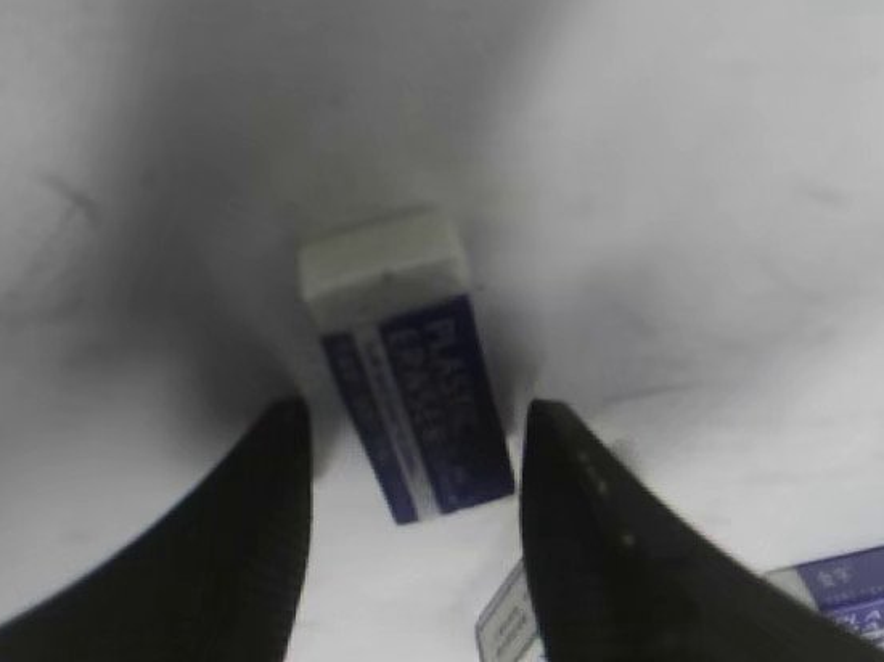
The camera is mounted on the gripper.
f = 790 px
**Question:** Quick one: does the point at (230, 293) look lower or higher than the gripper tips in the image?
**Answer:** The point at (230, 293) is higher in the image.

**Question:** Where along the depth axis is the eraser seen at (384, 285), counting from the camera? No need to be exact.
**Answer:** Maybe 10 centimetres.

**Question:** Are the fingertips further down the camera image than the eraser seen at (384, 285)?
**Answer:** Yes.

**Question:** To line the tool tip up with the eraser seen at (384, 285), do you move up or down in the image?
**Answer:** Up.

